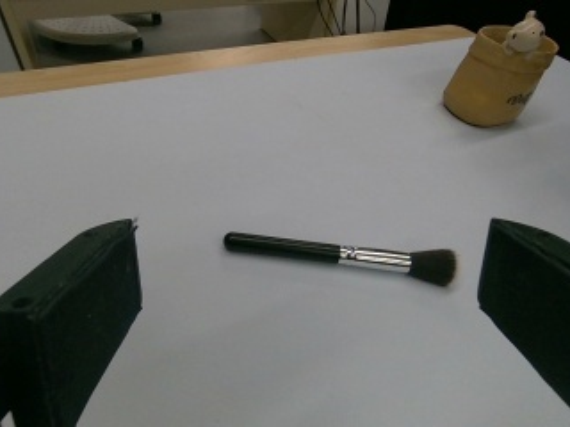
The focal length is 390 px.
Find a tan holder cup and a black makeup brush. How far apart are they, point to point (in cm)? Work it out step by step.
Tan holder cup: pixel (496, 79), depth: about 36.0 cm
Black makeup brush: pixel (428, 265), depth: about 24.1 cm
Offset in the image plane: about 19.6 cm
Depth offset = 36.0 - 24.1 = 11.9 cm
Distance = sqrt(offset in the image plane^2 + depth offset^2) = sqrt(19.6^2 + 11.9^2) = 22.9 cm
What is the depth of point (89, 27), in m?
1.62
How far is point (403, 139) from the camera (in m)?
0.36
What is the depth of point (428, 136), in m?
0.37
